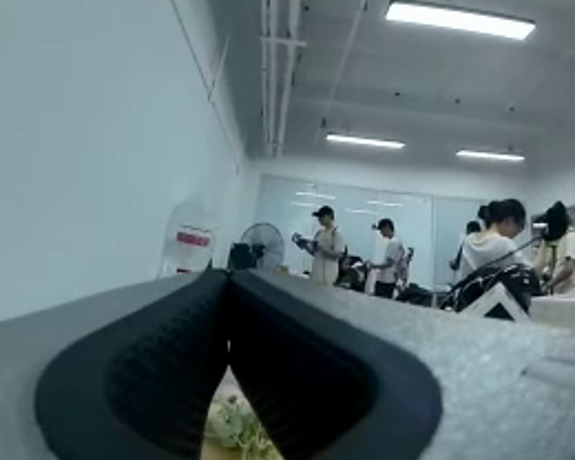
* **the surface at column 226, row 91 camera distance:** 2.87 meters.
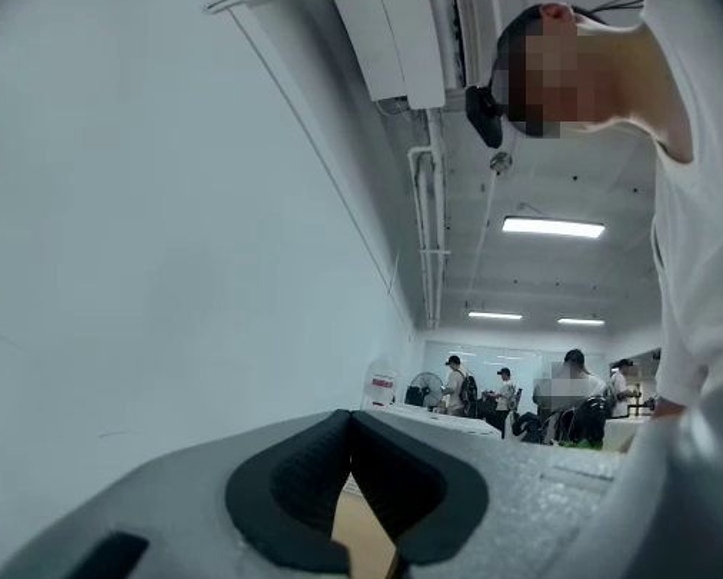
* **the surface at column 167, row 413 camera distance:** 0.40 meters.
